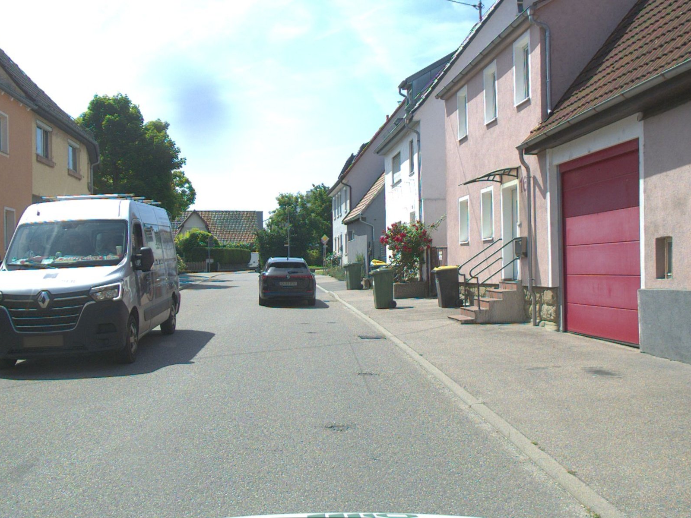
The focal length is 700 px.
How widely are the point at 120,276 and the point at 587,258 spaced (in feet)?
26.0

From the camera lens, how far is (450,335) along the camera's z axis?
13.1 m

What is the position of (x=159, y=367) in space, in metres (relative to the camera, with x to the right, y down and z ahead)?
(-2.60, 1.45, 9.69)

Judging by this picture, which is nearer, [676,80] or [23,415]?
[23,415]

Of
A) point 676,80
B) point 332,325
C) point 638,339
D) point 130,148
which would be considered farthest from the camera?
point 130,148

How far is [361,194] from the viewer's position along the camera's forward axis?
4348 centimetres

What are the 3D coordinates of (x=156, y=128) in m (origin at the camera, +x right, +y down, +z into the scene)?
(-10.67, -7.02, 39.03)

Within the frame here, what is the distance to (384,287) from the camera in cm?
1955

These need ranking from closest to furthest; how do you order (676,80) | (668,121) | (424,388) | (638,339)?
(424,388) < (676,80) < (668,121) < (638,339)

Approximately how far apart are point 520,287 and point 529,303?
14.7 inches

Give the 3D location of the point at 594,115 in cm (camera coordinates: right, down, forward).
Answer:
(391, -215, 1104)

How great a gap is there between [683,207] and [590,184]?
2.82 meters

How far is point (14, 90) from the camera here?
21.8 metres

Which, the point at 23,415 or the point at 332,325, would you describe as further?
the point at 332,325

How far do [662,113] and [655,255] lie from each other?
190 centimetres

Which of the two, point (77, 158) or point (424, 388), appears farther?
point (77, 158)

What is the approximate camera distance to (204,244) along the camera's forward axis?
71230 millimetres

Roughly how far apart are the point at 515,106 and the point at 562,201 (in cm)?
280

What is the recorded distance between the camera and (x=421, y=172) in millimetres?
23607

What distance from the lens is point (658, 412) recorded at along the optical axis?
6.60 m

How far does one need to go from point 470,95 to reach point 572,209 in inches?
242

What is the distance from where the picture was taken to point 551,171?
43.6 feet

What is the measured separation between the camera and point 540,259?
13.9 m
